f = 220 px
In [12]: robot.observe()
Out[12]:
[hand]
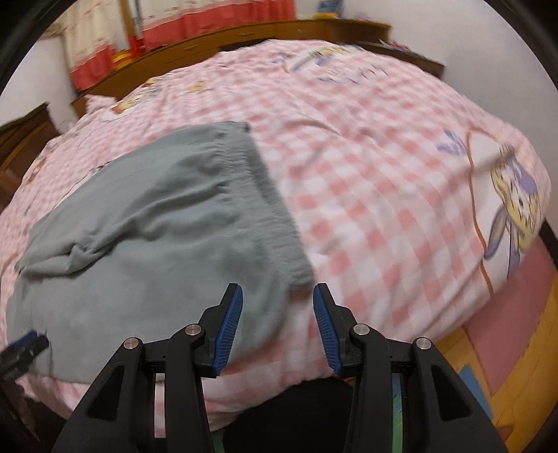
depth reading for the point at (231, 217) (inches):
6.6
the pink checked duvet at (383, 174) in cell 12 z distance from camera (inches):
7.5
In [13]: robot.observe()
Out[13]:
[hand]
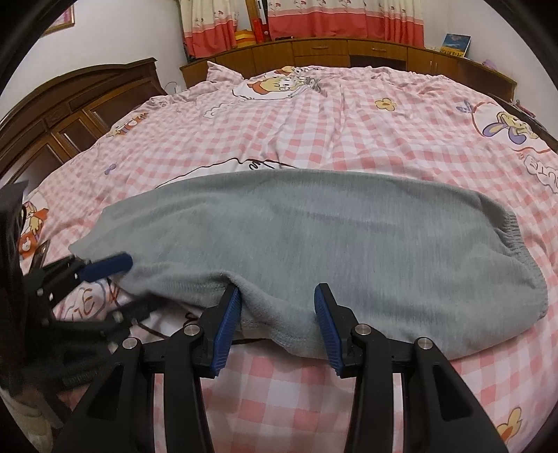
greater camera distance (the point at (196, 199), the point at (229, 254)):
point at (196, 199)
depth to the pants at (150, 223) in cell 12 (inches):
7.4
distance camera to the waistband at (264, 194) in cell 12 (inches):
7.1
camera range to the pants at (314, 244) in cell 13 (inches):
7.1
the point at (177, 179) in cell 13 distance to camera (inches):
13.3
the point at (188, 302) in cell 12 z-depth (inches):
5.7
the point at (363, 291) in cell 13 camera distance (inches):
5.8
